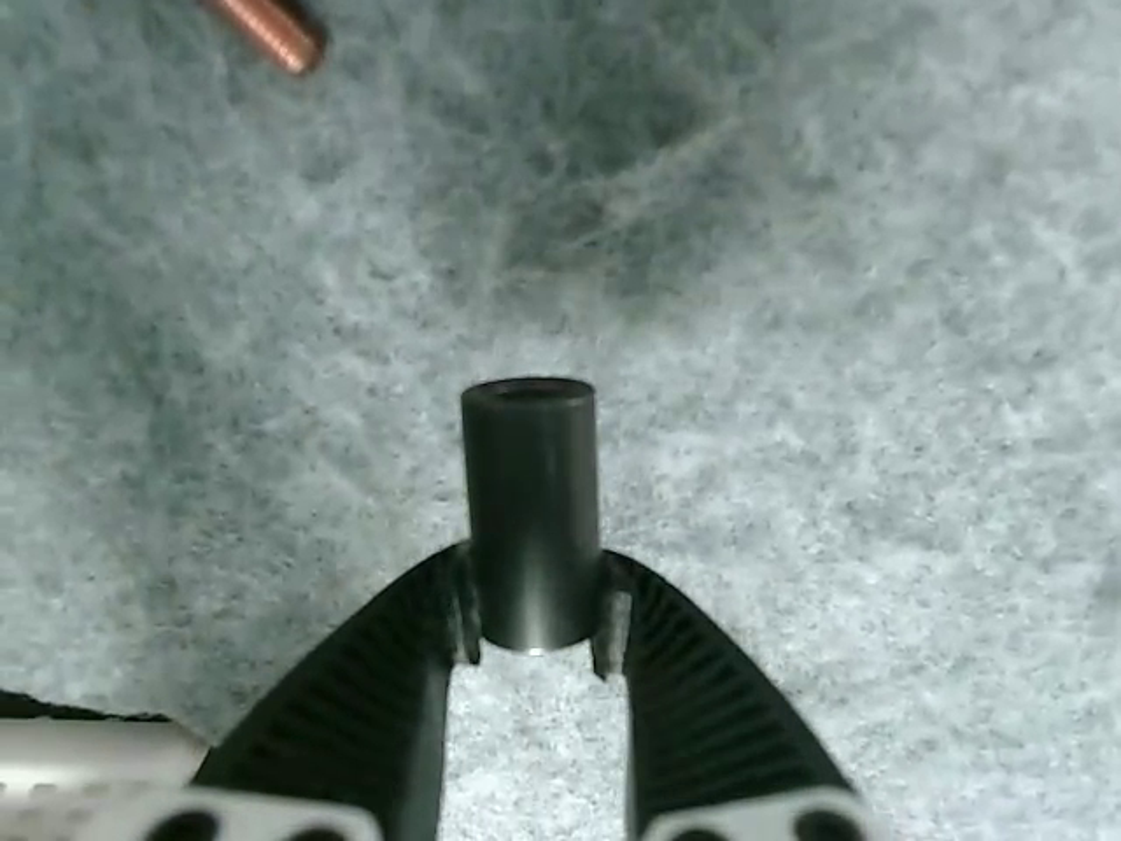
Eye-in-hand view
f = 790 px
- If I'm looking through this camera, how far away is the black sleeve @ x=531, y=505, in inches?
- 4.3 inches
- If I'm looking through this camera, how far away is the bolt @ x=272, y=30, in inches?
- 5.2 inches
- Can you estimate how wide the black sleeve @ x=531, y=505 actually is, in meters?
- 0.018 meters
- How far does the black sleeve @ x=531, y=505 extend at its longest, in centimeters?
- 4.0 centimeters
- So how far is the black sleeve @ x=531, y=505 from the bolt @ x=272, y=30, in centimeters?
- 9.1 centimeters
